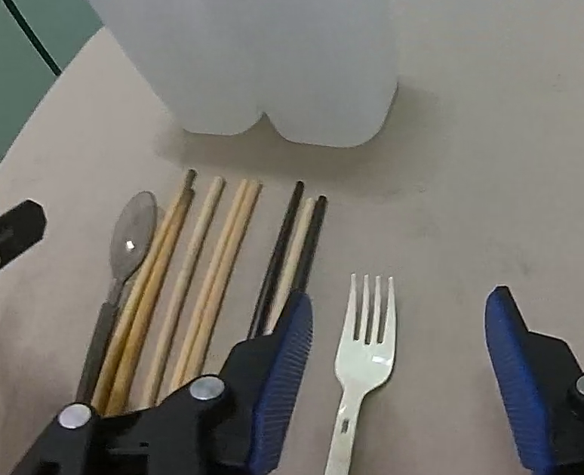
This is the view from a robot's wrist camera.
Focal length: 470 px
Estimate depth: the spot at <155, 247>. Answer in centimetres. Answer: 24.8 cm
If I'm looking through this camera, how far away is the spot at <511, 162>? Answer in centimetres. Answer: 19.7 cm
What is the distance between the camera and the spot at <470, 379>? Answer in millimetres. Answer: 160 mm
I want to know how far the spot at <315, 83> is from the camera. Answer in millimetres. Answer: 201 mm
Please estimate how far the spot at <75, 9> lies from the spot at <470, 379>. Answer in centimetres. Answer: 160.8 cm
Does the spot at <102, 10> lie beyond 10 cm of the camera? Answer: Yes
